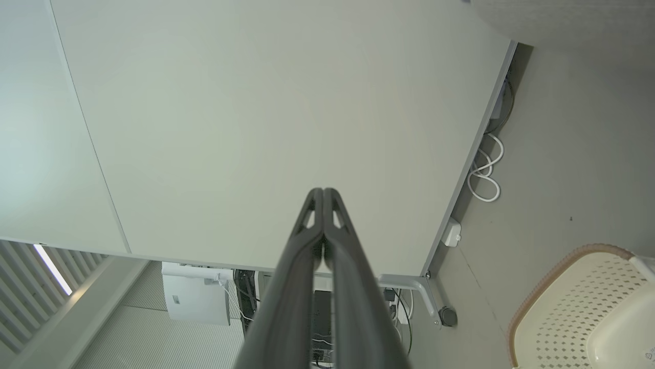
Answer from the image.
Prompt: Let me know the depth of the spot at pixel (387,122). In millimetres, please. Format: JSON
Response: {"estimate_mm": 708}

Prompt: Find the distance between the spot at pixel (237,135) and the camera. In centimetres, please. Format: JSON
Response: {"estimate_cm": 72.8}

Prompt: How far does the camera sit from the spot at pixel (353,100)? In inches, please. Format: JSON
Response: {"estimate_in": 26.7}

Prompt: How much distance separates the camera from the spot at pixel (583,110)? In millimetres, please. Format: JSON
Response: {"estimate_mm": 486}

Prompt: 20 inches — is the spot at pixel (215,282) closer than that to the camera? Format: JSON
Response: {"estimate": false}

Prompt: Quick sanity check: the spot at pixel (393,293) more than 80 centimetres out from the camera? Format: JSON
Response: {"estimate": true}

